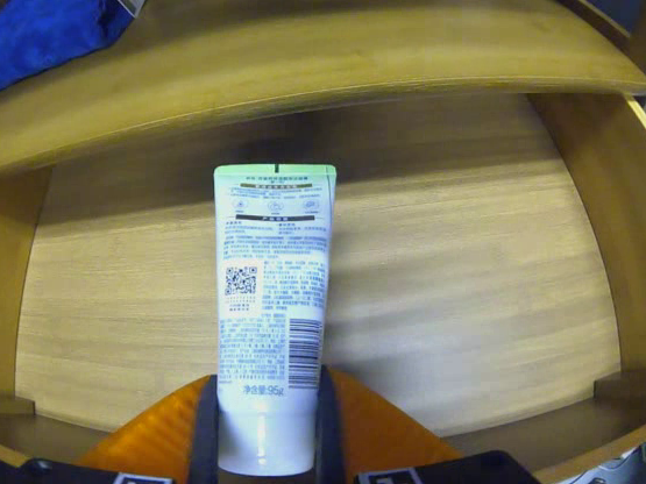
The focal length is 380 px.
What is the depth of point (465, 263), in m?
0.235
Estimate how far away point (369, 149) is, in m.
0.287
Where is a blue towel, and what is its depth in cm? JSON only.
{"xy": [63, 20], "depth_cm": 21.2}
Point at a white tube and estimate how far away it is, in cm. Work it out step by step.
Position in the image: (275, 198)
Edges: (218, 319), (323, 319)
Span in pixels = 323 - 218 = 105 px
Real span ≈ 3.4 cm
Depth = focal length * real span / span in pixels = 380 * 3.4 / 105 = 12.3 cm
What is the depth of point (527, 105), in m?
0.277
